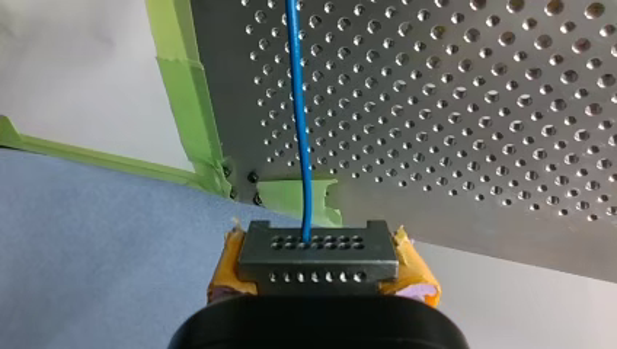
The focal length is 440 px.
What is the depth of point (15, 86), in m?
0.466
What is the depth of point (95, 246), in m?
0.590
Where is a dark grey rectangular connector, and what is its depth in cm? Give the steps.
Position in the image: (339, 265)
Edges: (239, 258), (396, 258)
Span in the image = 396 − 239 = 157 px
Real span ≈ 4.1 cm
Depth = focal length × real span ÷ span in the image = 440 × 4.1 ÷ 157 = 11.5 cm
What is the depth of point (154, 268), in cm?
59.0
